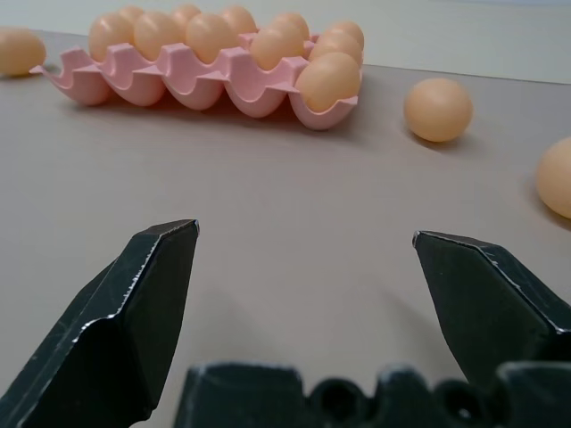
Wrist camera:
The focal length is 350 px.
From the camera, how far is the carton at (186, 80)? 24.5 cm.
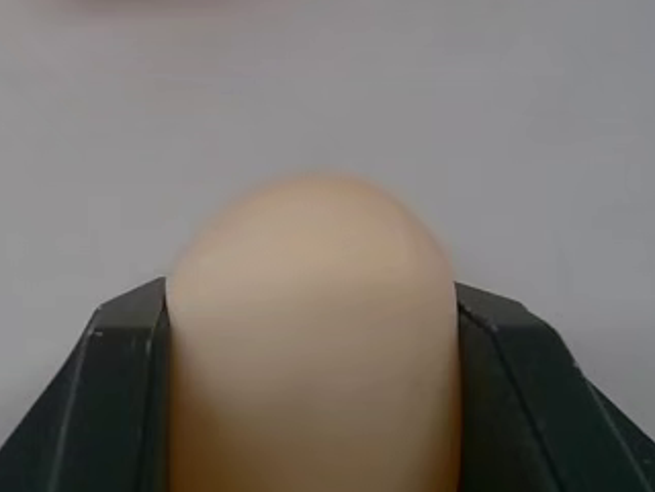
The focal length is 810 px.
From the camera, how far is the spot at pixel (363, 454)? 7.9 cm.
